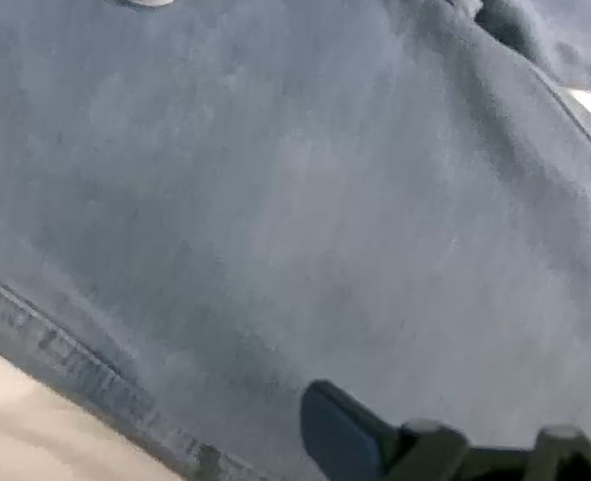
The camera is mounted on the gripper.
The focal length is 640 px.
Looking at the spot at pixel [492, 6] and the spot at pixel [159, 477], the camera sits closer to the spot at pixel [159, 477].
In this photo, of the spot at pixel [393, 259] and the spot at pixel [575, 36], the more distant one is the spot at pixel [575, 36].
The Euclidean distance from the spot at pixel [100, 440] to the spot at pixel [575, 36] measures thirty-six centimetres.
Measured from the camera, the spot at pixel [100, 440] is twenty-six centimetres away.
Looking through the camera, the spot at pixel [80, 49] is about thirty centimetres away.
